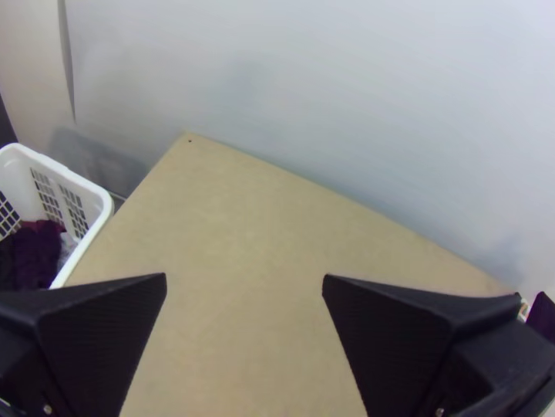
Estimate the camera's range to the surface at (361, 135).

about 0.478 metres

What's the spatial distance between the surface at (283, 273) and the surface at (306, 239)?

about 0.083 metres

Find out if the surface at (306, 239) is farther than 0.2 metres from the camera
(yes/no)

yes

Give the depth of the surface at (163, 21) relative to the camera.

about 0.363 metres

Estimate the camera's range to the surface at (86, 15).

about 0.349 metres

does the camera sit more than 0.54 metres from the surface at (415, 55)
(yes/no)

no

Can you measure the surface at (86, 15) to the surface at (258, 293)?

about 0.670 metres

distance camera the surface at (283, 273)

about 0.416 metres

